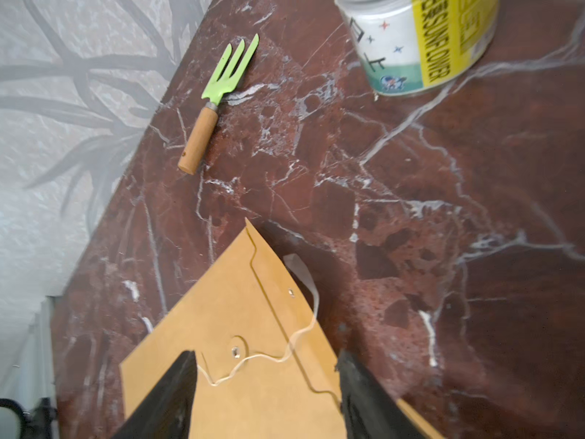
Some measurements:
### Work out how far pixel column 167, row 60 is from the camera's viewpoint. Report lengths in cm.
47.0

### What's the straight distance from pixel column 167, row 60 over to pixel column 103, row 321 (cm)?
45.9

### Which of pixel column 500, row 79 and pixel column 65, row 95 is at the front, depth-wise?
pixel column 500, row 79

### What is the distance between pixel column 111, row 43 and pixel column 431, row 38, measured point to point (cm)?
50.5

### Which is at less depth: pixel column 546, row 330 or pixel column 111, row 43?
pixel column 546, row 330

